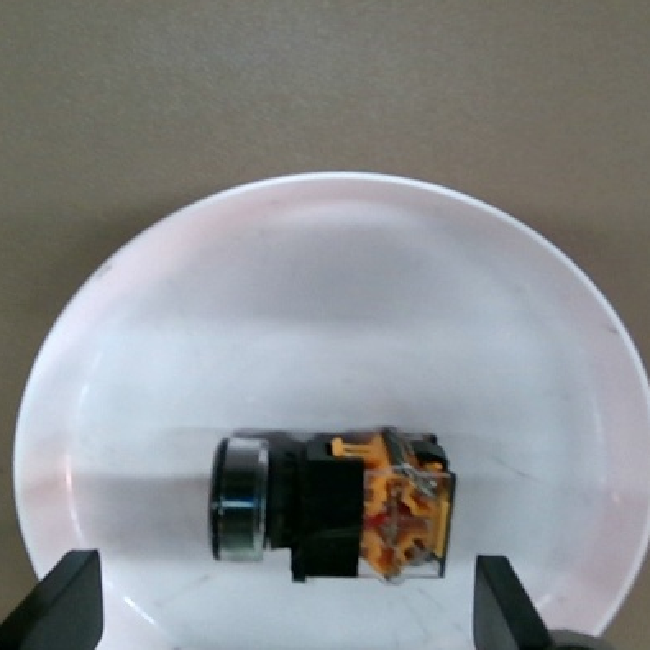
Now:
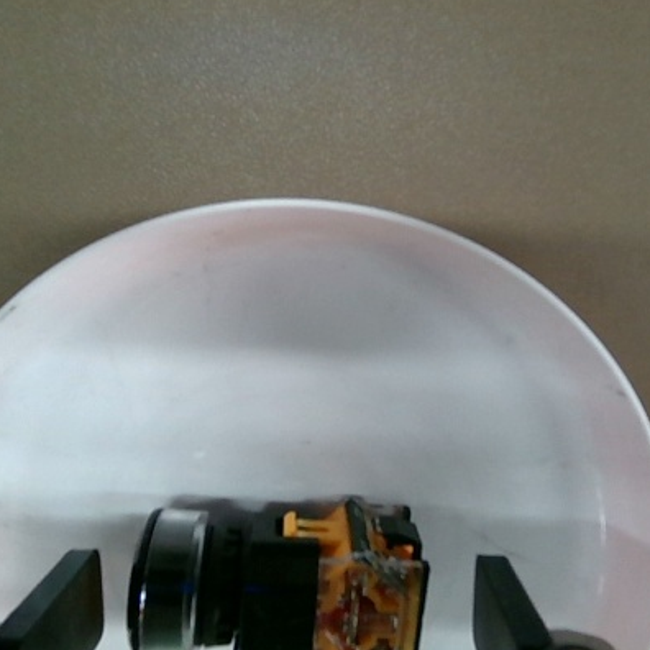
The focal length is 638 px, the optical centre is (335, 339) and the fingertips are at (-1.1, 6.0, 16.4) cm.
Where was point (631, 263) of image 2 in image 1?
[624, 225]
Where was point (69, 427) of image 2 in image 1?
[147, 371]
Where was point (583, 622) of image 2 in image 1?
[584, 531]
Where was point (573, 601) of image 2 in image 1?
[575, 515]
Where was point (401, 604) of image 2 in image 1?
[433, 509]
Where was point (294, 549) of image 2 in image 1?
[343, 467]
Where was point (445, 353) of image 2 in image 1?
[467, 303]
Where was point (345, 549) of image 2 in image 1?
[385, 464]
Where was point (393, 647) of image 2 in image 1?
[426, 546]
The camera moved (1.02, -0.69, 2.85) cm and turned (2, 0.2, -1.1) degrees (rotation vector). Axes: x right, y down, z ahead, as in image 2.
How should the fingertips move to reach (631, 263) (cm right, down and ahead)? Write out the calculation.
Same point in image 1: (624, 225)
Lens distortion: small, but the shift is too small to rely on once the turn is undone
Depth by eye ≈ 15.7 cm
Right of the camera = (x - centre x) · depth / focal length = (631 - 335) · 15.7 / 638 = 7.3 cm
Down from the camera = (y - centre y) · depth / focal length = (263 - 339) · 15.7 / 638 = -1.9 cm
From the fingertips = (right, down, depth) - fingertips = (7.3, -1.9, 15.7) - (-1.1, 6.0, 16.4) = (8.4, -7.9, -0.7) cm
Between the fingers? no
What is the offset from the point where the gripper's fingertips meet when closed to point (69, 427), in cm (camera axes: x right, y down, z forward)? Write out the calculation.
Same point in image 1: (147, 371)
Lens distortion: small
Corrected for the turn = (147, 371) rotated by (-2, -0.2, 1.1) degrees = (143, 390)
Disparity in x = 143 - 69 = 74 px
Pixels from centre = 143 - 335 = -192 px
Depth = (focal length · move right - pixels from centre · move ahead) / disparity = (638 · 1.02 - (-192) · 2.85) / 74 = (650.76 - (-547.2)) / 74 = 1197.96 / 74 = 16.2 cm
Right of the camera = (x - centre x) · depth / focal length = (69 - 335) · 16.2 / 638 = -6.8 cm
Down from the camera = (y - centre y) · depth / focal length = (427 - 339) · 16.2 / 638 = 2.2 cm
From the fingertips = (right, down, depth) - fingertips = (-6.8, 2.2, 16.2) - (-1.1, 6.0, 16.4) = (-5.7, -3.8, -0.2) cm
Between the fingers? no
